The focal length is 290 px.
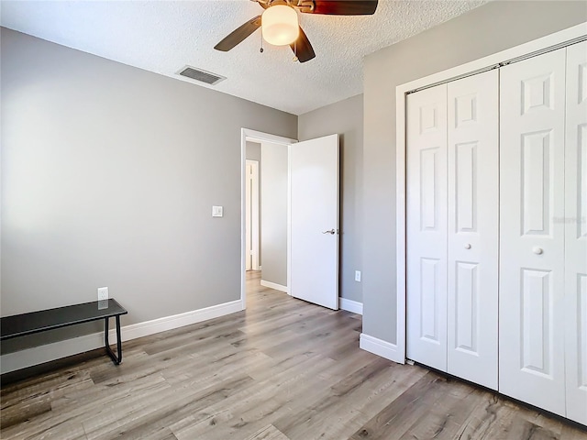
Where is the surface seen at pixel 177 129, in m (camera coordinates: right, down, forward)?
(-1.18, -0.92, 2.96)

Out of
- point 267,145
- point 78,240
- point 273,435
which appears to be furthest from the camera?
point 267,145

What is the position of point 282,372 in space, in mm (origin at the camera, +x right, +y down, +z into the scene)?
(-77, 1119, 2141)

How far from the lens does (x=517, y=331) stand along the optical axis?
177 centimetres

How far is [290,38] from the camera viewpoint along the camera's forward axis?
1.51 m

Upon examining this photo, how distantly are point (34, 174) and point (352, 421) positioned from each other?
110 inches

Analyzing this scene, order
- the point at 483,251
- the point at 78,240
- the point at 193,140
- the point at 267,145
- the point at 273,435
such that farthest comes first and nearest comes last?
the point at 267,145 > the point at 193,140 > the point at 78,240 > the point at 483,251 > the point at 273,435

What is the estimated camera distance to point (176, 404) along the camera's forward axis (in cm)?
178

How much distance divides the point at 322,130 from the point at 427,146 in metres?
1.88

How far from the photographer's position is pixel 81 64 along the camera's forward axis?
7.92 ft

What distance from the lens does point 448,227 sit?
206 cm

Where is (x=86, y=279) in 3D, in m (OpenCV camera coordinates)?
(-1.74, 0.50, 2.46)

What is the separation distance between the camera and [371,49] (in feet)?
7.82

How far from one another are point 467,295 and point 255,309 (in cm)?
234

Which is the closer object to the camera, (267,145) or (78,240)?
(78,240)

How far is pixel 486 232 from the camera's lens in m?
1.89

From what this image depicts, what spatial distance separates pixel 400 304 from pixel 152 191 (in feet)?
8.02

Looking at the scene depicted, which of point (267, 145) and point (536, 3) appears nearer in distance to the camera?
point (536, 3)

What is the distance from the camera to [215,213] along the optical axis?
10.7 ft

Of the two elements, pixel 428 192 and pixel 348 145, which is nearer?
pixel 428 192

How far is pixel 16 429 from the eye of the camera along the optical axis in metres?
1.57

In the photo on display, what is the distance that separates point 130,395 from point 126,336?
93cm

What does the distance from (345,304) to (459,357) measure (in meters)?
1.63
